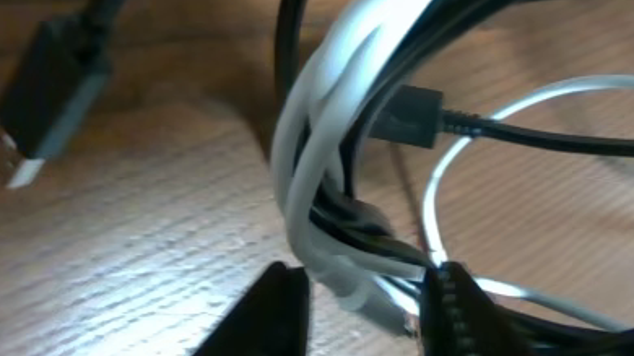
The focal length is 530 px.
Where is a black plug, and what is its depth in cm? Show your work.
Pixel: (62, 73)
Endpoints: (10, 83), (78, 124)
Size in pixels = sqrt((78 - 10)^2 + (124 - 83)^2) = 79 px
Real size ≈ 1.7 cm
Distance = focal length * real size / size in pixels = 530 * 1.7 / 79 = 11.4 cm
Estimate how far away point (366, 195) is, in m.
0.161
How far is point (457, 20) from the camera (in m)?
0.074
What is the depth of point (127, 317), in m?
0.129
